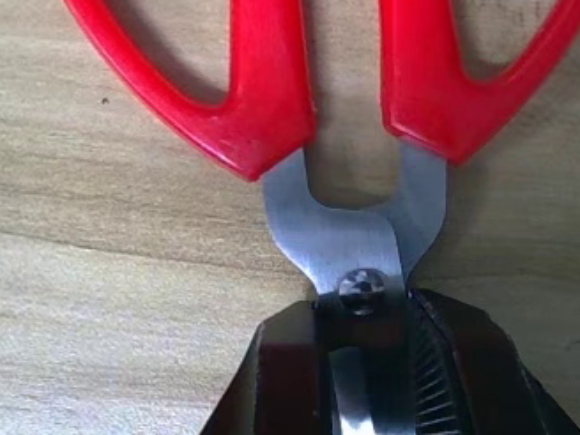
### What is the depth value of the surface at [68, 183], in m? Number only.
0.110

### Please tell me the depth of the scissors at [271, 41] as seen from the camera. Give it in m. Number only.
0.106

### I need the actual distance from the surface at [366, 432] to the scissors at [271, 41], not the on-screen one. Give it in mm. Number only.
58

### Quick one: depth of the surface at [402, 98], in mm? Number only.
103

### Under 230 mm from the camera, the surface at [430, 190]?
Yep

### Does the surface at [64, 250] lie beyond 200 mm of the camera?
Nope

